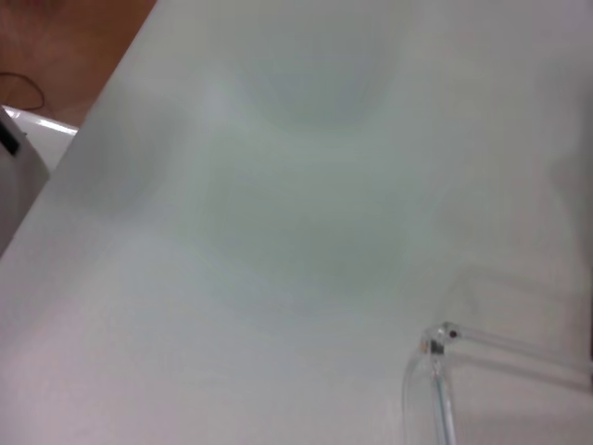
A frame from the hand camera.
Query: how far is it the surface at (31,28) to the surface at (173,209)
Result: 100.0 centimetres.
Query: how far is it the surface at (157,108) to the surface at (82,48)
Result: 90.6 centimetres.
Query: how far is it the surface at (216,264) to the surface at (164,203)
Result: 3.9 centimetres.
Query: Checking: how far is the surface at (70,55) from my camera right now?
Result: 106.8 centimetres.
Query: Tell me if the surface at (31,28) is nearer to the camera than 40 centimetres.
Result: No.
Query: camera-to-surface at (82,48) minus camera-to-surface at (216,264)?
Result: 81.5 centimetres.
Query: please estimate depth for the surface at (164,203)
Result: 26.7 centimetres.
